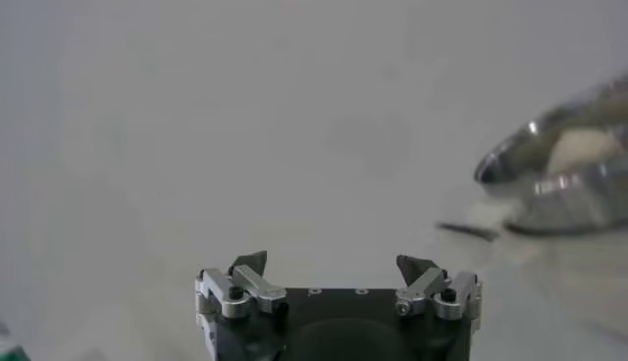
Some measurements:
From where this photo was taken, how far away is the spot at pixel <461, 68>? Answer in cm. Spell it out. Sixty-six centimetres.
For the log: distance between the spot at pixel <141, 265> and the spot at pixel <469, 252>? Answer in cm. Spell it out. Sixty-nine centimetres.
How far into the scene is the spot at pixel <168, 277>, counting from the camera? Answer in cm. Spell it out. Sixty-seven centimetres.
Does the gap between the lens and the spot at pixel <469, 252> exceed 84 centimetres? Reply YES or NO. NO.
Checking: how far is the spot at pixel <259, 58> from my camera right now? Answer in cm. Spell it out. Sixty-six centimetres.
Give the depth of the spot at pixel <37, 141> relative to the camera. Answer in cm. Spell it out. Sixty-eight centimetres.
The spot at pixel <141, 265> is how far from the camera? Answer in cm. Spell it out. Sixty-seven centimetres.
